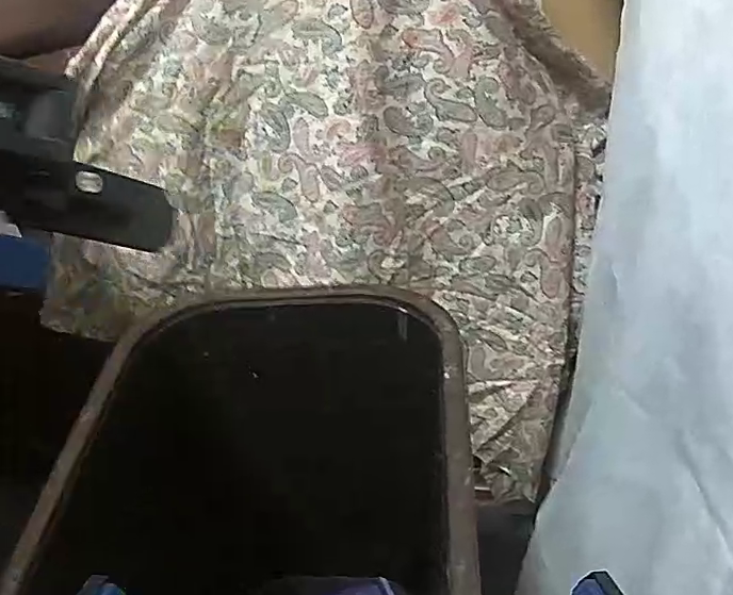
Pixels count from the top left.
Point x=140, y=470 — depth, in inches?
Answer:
Point x=140, y=470 sits about 14.7 inches away.
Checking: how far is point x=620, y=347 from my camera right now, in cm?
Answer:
About 29.6 centimeters from the camera.
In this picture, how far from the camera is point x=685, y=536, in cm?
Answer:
Maybe 23.9 centimeters.
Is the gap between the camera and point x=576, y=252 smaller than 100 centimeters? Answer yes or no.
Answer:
yes
